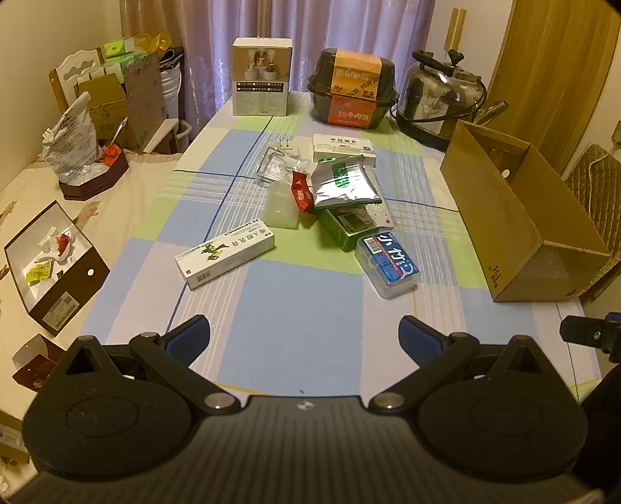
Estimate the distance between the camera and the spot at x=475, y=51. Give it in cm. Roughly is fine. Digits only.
71
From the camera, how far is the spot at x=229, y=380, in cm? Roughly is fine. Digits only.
27
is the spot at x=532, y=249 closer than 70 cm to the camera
Yep
